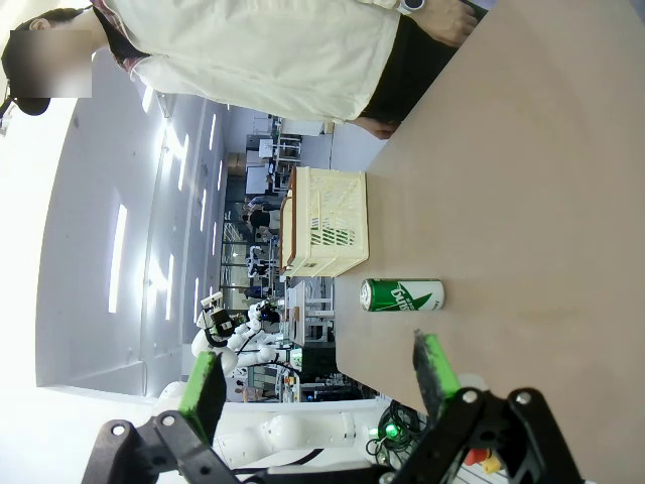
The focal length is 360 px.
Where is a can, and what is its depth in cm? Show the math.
Location: (381, 294)
Edge pixels: (402, 279), (402, 310)
Size in pixels = 310 - 279 = 31 px
Physical size: about 4.8 cm
Depth = focal length * physical size / size in pixels = 360 * 4.8 / 31 = 55.7 cm
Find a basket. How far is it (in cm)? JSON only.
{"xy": [324, 217], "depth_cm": 95.0}
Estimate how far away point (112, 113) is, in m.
2.54
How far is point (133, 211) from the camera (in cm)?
320.7
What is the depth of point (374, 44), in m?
0.60
